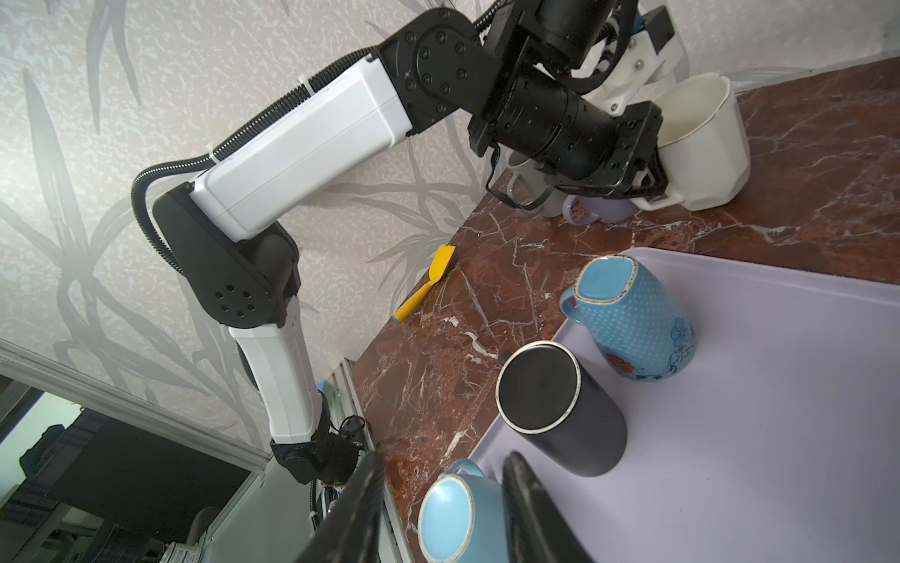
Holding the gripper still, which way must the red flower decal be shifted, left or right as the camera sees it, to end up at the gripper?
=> left
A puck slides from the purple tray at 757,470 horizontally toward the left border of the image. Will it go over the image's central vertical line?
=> yes
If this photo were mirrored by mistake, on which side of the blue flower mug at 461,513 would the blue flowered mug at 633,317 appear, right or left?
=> left
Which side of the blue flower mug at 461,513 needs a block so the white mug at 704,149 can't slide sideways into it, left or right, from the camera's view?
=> right
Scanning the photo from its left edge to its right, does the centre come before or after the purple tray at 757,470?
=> before
